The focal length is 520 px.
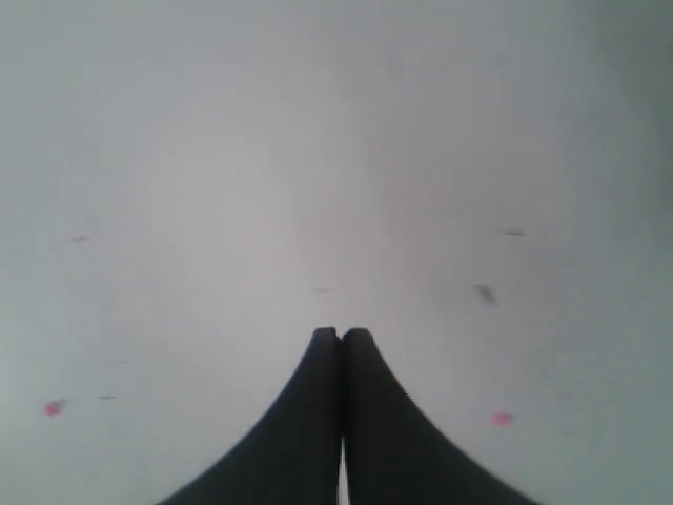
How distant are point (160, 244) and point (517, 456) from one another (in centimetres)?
14.6

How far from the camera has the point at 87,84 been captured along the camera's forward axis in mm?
180

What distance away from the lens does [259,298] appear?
7.25 inches

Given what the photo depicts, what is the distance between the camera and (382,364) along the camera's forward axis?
9.8 cm

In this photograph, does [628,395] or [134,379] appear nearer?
[628,395]

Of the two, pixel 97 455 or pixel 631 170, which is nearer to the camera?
pixel 631 170

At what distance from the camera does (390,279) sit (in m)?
0.177

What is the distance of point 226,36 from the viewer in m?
0.172

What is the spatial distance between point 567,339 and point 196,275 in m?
0.129

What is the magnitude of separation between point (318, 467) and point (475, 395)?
0.128 meters

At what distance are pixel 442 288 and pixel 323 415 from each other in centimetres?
10.3

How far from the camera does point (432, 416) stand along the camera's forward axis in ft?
0.600

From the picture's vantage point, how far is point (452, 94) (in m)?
0.165

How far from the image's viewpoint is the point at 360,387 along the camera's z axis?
89mm

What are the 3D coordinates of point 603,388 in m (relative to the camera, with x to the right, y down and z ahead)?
(0.090, 0.053, 0.175)

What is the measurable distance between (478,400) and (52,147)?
0.174m

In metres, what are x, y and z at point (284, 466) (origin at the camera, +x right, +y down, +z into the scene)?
(-0.006, 0.030, 0.066)

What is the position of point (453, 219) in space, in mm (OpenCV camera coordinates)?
(39, -3, 172)

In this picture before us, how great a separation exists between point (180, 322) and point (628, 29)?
17.4 cm

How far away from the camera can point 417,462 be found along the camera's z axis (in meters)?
0.068
